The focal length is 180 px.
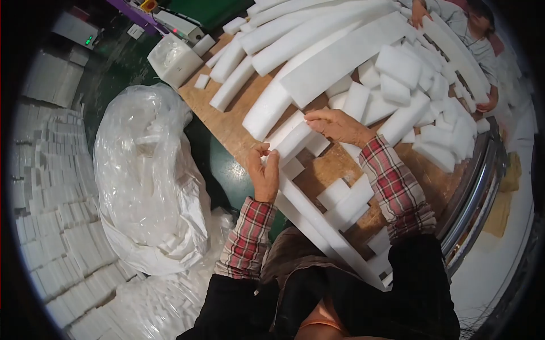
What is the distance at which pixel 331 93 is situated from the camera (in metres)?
0.438

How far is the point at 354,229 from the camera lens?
460 mm

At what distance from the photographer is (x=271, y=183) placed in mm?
333

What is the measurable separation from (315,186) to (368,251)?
27.4 cm

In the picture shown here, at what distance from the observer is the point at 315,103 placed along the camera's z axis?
46.5 cm

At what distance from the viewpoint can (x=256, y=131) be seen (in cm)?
41.2

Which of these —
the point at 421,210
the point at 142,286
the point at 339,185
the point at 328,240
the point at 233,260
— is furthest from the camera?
the point at 142,286

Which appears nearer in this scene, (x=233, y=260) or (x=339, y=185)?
(x=233, y=260)

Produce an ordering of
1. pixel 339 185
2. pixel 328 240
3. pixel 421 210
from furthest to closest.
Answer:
pixel 339 185 → pixel 328 240 → pixel 421 210

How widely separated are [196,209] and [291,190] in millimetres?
799

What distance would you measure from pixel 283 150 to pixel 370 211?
0.320m

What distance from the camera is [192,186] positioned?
3.230ft

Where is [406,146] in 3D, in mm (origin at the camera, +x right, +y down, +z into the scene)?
(401, -85, 440)

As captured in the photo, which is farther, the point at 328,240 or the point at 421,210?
the point at 328,240

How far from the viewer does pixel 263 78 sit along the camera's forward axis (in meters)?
0.476

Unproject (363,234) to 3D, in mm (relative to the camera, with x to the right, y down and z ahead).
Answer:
(253, 182, 454)

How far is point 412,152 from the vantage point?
0.433m

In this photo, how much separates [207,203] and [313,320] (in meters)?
0.985

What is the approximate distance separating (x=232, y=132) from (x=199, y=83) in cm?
22.6

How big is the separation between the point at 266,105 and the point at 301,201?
0.236 metres

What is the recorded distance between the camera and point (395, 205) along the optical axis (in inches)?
9.60

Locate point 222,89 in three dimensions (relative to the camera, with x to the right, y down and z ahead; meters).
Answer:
(-0.159, -0.238, 0.438)
